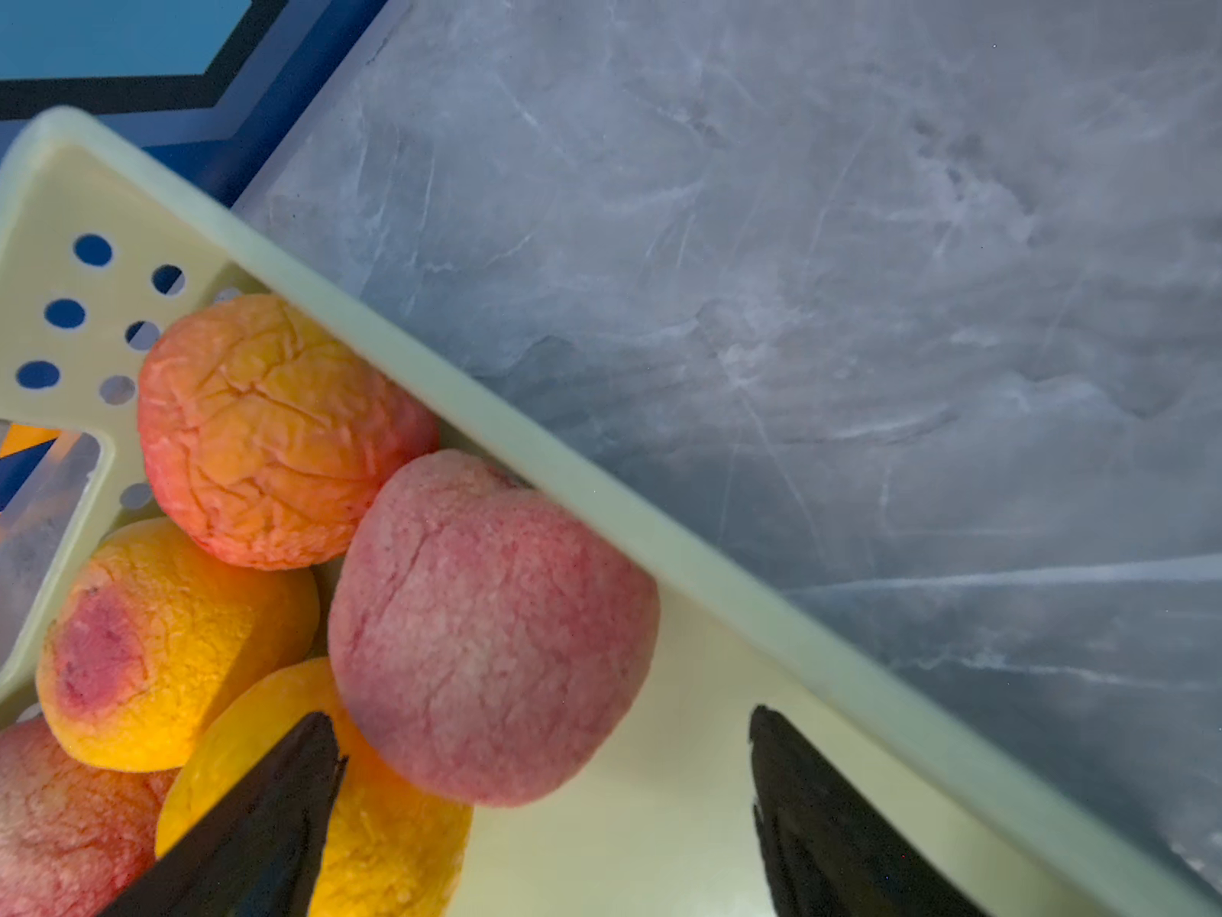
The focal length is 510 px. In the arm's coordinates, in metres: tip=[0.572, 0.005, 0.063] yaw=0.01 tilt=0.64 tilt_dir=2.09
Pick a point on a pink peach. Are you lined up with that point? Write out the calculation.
Pink peach: pixel (492, 629)
Spot straight below the gripper: (544, 741)
Gap right in the picture ≈ -0.005 m
Gap up in the picture ≈ 0.021 m
Picture right, in the arm's axes = (cos(yaw), sin(yaw)) = (cos(0.01), sin(0.01)) = (1.000, 0.010)
Picture up, in the arm's axes = (-sin(yaw), cos(yaw)) = (-0.010, 1.000)
Move = gap right × picture right + gap up × picture up = -0.005 × (1.000, 0.010) + 0.021 × (-0.010, 1.000) = (-0.005, 0.021) m
Target = tip + move = (0.572, 0.005) + (-0.005, 0.021) = (0.567, 0.026) m
Distance to move = √((-0.005)² + 0.021²) = 0.022 m
Lined up (within 0.02 m)? 0.022 ≥ 0.02, so no
